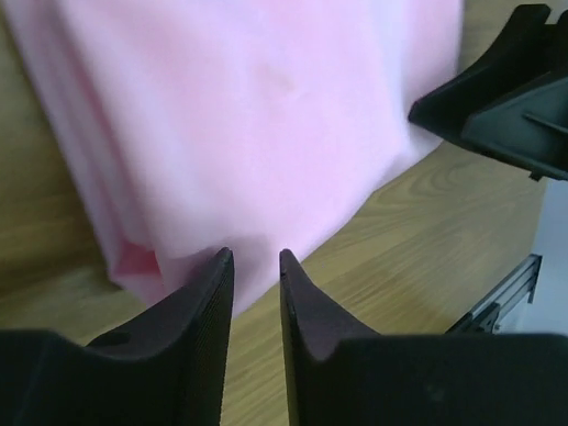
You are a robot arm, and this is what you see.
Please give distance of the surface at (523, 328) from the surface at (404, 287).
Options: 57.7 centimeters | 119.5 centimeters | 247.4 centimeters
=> 57.7 centimeters
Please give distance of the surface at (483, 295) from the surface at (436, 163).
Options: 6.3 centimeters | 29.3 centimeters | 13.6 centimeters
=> 29.3 centimeters
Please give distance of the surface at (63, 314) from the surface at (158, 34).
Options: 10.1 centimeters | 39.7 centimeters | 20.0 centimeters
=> 10.1 centimeters
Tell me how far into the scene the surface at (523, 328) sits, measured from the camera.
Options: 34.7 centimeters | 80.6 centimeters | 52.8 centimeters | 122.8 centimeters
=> 80.6 centimeters
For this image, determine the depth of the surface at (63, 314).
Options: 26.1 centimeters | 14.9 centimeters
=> 14.9 centimeters
